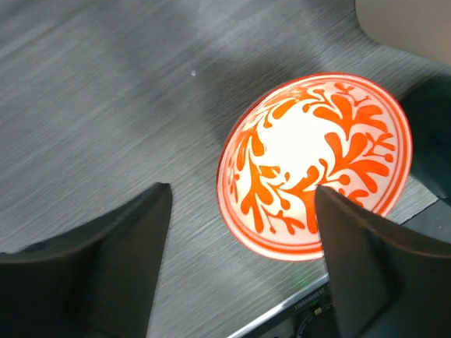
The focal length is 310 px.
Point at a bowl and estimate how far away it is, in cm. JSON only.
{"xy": [329, 129], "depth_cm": 19.9}
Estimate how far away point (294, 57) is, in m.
0.199
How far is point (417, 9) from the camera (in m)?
0.134
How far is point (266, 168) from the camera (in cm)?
20.6
